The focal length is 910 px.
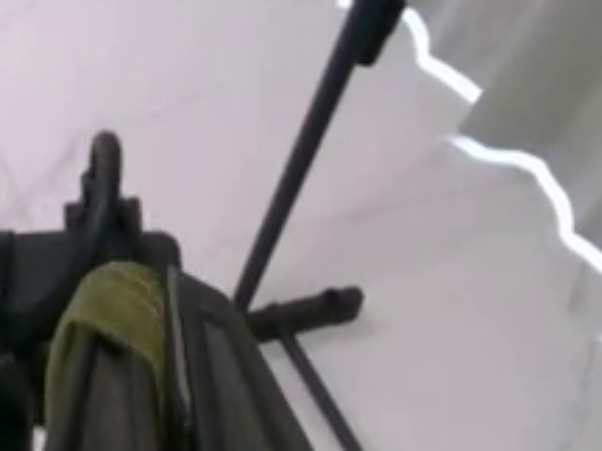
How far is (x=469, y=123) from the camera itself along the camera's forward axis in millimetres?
1597

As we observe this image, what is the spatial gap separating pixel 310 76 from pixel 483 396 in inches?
25.41

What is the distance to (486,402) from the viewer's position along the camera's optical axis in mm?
1256

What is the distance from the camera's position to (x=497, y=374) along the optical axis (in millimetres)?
1293

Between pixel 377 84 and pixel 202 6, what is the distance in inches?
13.36

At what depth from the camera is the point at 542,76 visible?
1.519m

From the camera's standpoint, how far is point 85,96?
1420 millimetres

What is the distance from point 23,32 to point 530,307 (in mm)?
902

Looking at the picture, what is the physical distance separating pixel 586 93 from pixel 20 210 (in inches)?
33.79

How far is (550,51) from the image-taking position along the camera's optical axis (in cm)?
149.5

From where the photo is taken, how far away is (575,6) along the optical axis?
1452 mm

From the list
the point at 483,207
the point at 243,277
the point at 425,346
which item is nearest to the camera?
the point at 243,277

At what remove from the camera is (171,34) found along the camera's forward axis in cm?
158.9

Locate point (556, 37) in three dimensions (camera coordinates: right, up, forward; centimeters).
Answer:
(35.6, 27.0, 148.3)

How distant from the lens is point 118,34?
154.7 centimetres

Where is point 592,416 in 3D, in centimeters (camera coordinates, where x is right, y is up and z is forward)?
(37.4, -25.8, 129.6)

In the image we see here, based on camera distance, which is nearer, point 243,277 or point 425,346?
point 243,277

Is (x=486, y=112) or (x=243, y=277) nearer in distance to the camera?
(x=243, y=277)

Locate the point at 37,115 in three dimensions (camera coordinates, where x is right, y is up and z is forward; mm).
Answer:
(-403, 172, 1358)

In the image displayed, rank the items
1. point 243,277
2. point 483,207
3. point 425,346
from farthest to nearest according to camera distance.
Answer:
point 483,207 → point 425,346 → point 243,277

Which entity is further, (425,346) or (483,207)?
(483,207)

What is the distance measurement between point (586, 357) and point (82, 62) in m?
0.880

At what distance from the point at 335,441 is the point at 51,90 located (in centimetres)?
70.6
